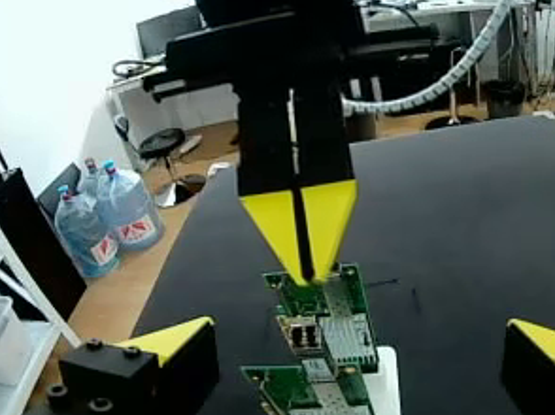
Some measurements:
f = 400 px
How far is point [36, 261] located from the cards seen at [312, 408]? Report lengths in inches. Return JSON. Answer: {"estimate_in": 72.8}
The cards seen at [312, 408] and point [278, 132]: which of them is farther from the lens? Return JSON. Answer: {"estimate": "cards seen at [312, 408]"}
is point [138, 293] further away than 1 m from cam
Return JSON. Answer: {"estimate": true}
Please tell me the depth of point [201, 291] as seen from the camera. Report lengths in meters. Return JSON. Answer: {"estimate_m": 0.510}
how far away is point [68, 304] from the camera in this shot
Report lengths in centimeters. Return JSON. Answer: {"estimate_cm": 177.8}
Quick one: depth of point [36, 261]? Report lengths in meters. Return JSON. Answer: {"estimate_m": 1.634}
